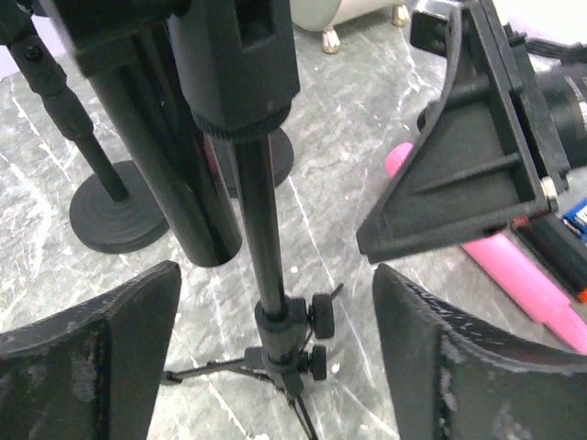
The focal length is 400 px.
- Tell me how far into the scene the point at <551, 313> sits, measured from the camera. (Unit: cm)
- 31.6 cm
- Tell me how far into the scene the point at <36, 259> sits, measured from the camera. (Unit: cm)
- 37.8 cm
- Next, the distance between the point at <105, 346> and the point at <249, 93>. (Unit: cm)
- 6.5 cm
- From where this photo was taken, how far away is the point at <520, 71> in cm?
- 18.7 cm
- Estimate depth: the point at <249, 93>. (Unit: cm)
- 7.0 cm
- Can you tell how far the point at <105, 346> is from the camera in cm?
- 8.8 cm
